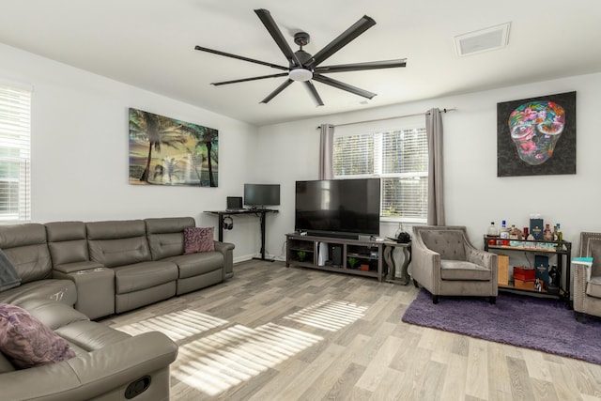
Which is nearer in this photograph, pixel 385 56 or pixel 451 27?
pixel 451 27

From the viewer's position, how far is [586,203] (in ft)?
11.6

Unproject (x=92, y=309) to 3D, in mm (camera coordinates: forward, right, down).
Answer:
(2840, -2018, 1057)

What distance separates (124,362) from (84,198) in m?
3.18

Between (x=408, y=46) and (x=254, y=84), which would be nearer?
(x=408, y=46)

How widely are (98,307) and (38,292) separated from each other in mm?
560

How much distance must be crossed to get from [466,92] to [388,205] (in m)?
1.96

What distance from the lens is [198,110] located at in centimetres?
495

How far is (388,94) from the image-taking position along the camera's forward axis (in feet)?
13.8

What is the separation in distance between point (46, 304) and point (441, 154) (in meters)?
4.64

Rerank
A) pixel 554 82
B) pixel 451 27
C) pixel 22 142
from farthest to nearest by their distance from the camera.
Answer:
1. pixel 554 82
2. pixel 22 142
3. pixel 451 27

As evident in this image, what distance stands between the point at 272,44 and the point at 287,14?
20.4 inches

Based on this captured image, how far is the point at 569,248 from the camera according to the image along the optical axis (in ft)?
11.1

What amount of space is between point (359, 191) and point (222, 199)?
2506mm

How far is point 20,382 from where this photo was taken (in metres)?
0.94

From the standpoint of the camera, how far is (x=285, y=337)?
2.62m

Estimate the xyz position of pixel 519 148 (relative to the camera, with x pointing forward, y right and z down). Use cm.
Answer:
(385, 289, -68)

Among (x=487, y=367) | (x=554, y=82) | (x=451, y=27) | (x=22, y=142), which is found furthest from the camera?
(x=554, y=82)

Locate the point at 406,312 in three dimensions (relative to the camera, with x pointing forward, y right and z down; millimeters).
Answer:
(3186, 1150, 1216)

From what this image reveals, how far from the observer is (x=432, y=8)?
232 centimetres

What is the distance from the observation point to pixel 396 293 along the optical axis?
3869 mm

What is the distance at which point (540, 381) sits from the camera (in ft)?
6.56

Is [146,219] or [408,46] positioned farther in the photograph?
[146,219]
